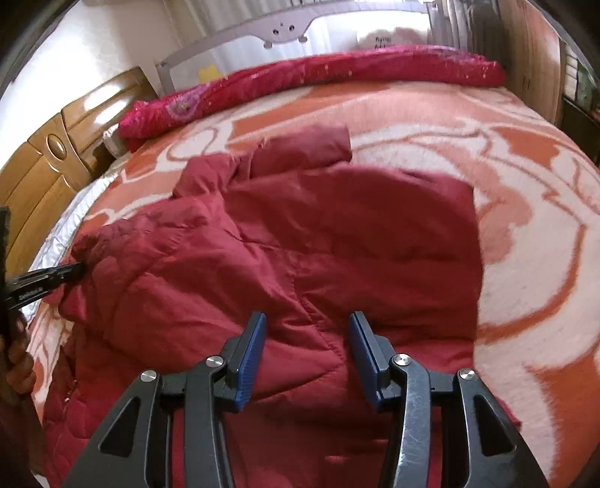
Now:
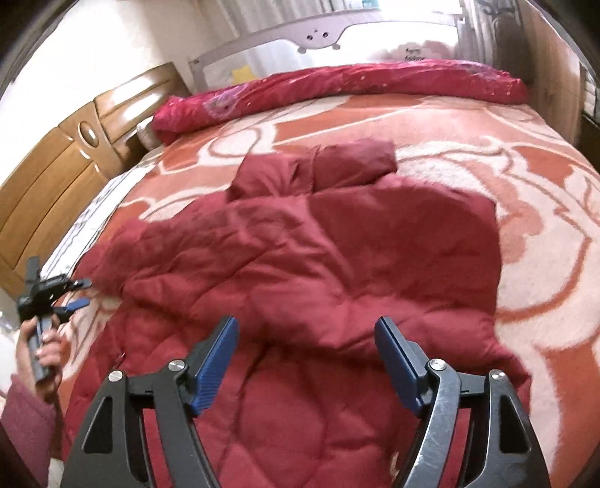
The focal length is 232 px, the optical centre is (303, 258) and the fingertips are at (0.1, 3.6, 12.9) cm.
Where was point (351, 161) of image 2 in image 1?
[294, 151]
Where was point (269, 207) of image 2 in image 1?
[196, 209]
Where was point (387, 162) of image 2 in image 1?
[338, 150]
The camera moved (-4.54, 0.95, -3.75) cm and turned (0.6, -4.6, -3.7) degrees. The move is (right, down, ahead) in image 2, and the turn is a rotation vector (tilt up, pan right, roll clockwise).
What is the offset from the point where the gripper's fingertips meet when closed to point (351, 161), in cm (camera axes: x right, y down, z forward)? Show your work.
Same point in image 1: (294, 151)
Lens distortion: too large to triangulate
Depth ≈ 27.4 cm
Right of the camera ≈ 6.2 cm
Down from the camera ≈ -12.4 cm
Offset = (right, down, depth) − fingertips = (6.2, -12.4, 27.4) − (0.1, 3.6, 12.9) = (6.1, -16.0, 14.5) cm
If I closed now, would that point be between the fingertips? no
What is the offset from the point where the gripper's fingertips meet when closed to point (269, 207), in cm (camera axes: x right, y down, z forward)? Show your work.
Same point in image 1: (196, 209)
Lens distortion: too large to triangulate
Depth ≈ 22.8 cm
Right of the camera = (x − centre x) × depth / focal length = (269 − 303) × 22.8 / 232 = -3.3 cm
Down from the camera = (y − centre y) × depth / focal length = (207 − 258) × 22.8 / 232 = -5.0 cm
Offset = (right, down, depth) − fingertips = (-3.3, -5.0, 22.8) − (0.1, 3.6, 12.9) = (-3.4, -8.6, 9.9) cm
If I closed now, would that point be between the fingertips? no
